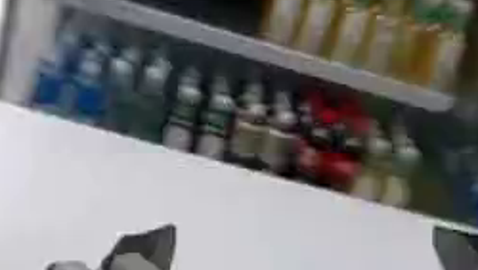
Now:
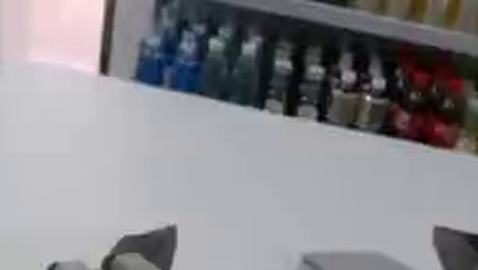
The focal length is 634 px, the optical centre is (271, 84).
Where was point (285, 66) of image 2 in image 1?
[192, 93]
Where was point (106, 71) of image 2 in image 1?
[0, 84]
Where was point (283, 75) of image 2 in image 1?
[189, 103]
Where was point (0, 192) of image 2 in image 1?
out of view
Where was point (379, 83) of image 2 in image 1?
[286, 117]
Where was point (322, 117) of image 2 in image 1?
[228, 151]
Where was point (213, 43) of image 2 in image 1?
[116, 64]
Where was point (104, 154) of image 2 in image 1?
out of view
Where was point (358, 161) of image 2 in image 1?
[271, 208]
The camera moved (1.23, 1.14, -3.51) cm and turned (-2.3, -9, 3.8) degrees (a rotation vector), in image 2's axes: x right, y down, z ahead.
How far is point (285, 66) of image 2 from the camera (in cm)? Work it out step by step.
Match in image 1: (192, 93)
Lens distortion: small
Without the rotation = (192, 93) rotated by (2.3, 9, -3.8) degrees = (292, 69)
Parallax in x = 292 - 285 = 7 px, too small to triangulate
Depth ≈ 138.7 cm
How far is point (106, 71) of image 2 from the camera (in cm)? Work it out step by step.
Match in image 1: (0, 84)
Lens distortion: small
Without the rotation = (0, 84) rotated by (2.3, 9, -3.8) degrees = (111, 73)
Parallax in x = 111 - 106 = 5 px, too small to triangulate
Depth ≈ 131.8 cm
